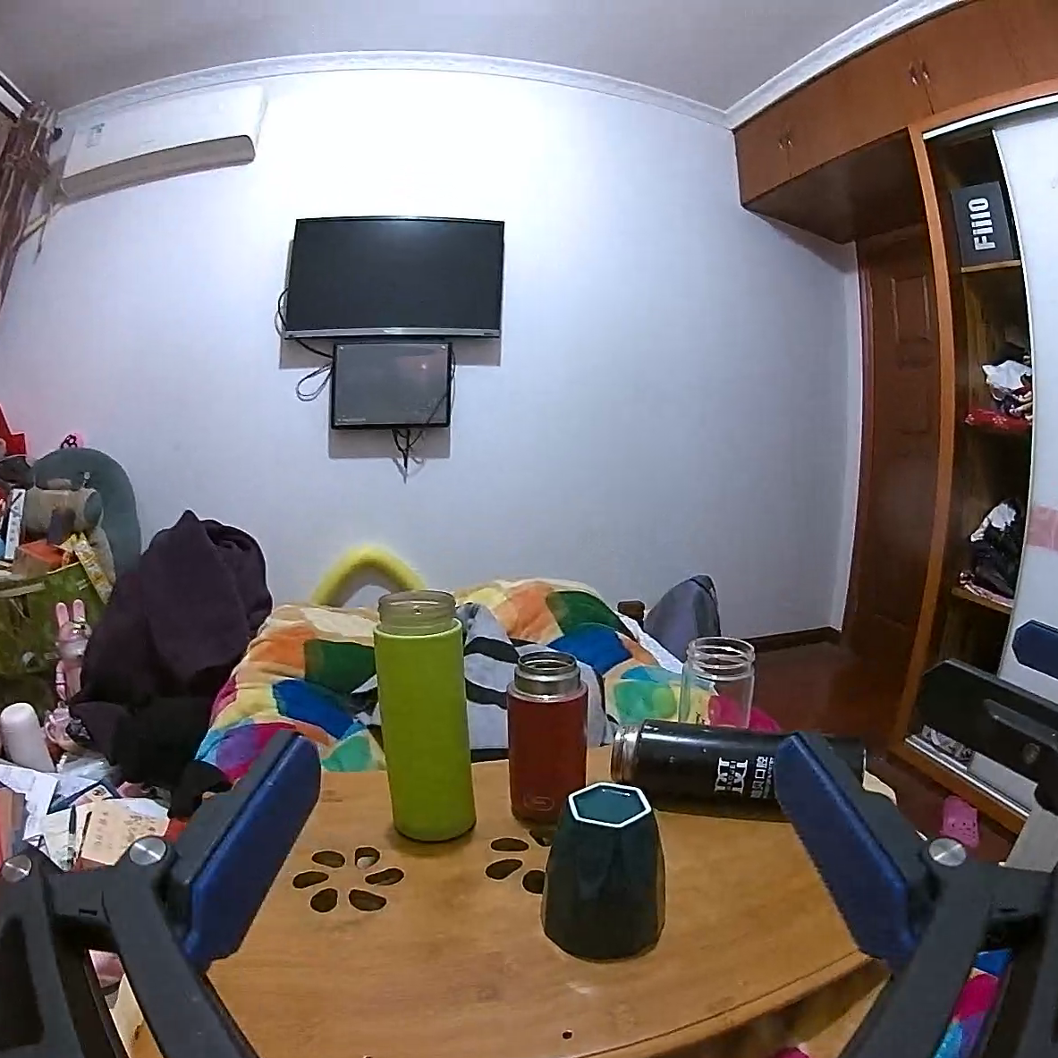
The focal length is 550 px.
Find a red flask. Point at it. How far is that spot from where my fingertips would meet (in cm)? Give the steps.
Where the fingertips would meet: pixel (549, 721), depth: about 13.1 cm
Red flask: pixel (545, 734), depth: about 38.6 cm
Forward = object depth - fingertip depth = 38.6 - 13.1 = 25.5 cm
Right of the fingertips: about -0.3 cm
Down from the fingertips: about 7.8 cm
Total distance = sqrt(forward^2 + right^2 + down^2) = sqrt(25.5^2 + (-0.3)^2 + 7.8^2) = 26.7 cm
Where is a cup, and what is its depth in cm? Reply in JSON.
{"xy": [604, 883], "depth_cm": 25.3}
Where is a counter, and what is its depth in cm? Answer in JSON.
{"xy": [458, 1001], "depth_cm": 22.4}
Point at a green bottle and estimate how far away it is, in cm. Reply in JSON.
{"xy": [422, 715], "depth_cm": 35.6}
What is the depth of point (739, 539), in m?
2.28
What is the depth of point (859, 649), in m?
2.40
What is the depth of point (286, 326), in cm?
153.2
